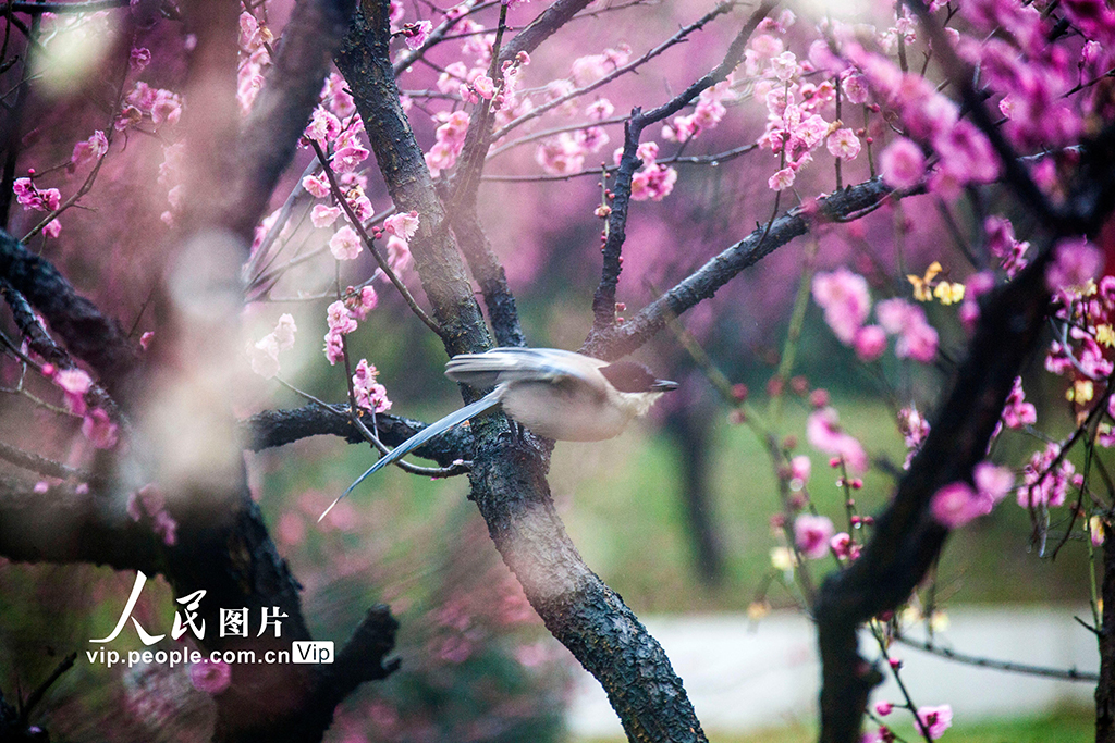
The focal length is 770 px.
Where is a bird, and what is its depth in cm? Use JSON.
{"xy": [542, 398], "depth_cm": 64.4}
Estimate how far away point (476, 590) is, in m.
0.883
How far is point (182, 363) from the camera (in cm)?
52.8
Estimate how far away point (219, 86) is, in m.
0.527
